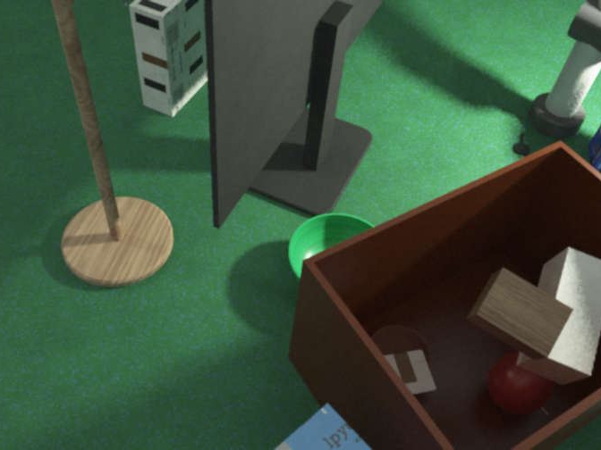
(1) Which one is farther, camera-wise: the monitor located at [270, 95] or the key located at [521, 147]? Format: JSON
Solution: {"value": "key"}
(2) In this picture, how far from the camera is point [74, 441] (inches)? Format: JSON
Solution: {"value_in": 28.5}
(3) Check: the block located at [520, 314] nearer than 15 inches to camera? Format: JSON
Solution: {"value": false}
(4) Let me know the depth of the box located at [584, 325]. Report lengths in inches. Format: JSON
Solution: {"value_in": 27.7}
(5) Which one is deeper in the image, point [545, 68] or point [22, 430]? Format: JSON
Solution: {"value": "point [545, 68]"}
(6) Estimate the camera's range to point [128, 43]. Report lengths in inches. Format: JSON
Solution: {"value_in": 47.4}
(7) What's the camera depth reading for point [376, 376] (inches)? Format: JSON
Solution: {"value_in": 23.4}
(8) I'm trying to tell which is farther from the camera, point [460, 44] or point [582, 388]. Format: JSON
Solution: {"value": "point [460, 44]"}
